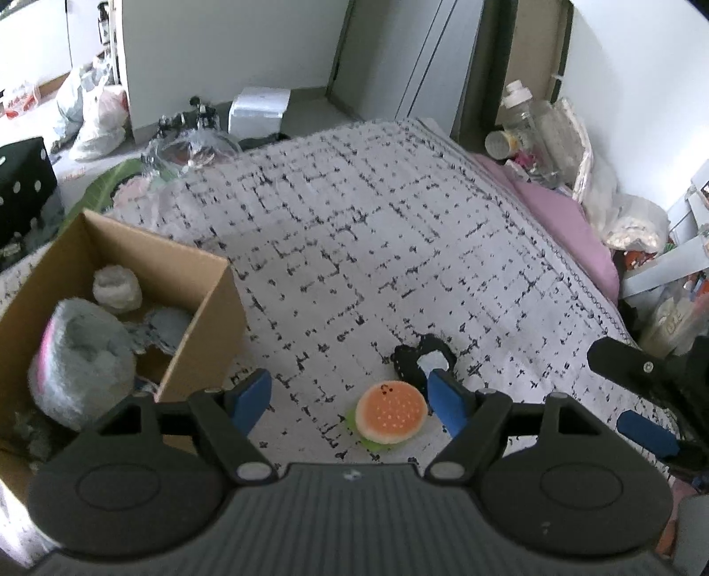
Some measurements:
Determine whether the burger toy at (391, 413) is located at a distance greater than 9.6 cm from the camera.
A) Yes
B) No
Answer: A)
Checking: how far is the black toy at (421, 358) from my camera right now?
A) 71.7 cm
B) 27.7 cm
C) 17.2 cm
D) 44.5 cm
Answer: B)
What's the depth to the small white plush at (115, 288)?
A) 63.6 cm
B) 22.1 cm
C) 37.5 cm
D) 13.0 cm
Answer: B)
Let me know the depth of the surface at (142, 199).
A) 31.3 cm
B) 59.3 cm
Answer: A)
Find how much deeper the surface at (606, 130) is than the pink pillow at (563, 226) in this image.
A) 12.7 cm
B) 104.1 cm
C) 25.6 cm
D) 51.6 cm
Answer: A)
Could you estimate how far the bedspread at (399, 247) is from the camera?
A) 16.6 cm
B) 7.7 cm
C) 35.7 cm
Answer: C)
